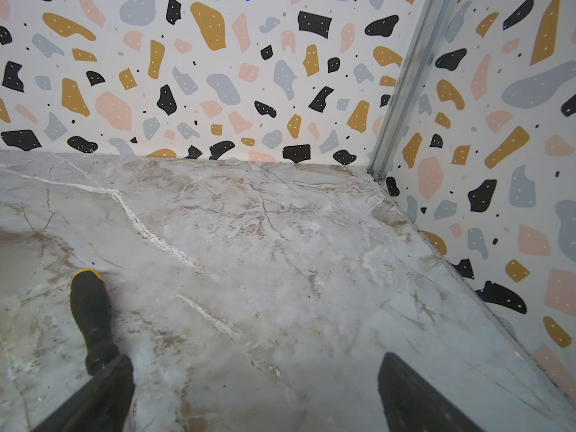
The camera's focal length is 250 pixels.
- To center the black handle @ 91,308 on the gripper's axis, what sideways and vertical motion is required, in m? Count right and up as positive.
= -0.12, -0.05
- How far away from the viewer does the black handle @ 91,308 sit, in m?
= 0.19
